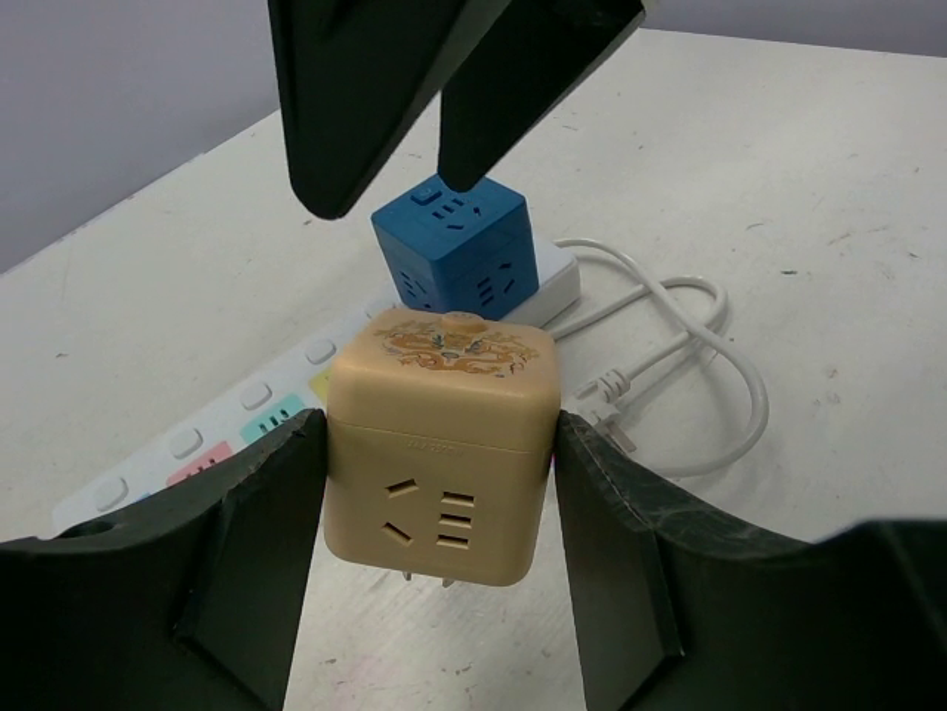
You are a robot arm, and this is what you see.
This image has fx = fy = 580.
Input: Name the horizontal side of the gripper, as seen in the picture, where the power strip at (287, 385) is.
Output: Left.
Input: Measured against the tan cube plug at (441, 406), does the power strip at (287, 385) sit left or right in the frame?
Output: Left.
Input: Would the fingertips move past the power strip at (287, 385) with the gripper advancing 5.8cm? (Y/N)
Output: N.
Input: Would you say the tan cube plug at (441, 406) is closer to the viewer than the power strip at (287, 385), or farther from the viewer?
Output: Closer.
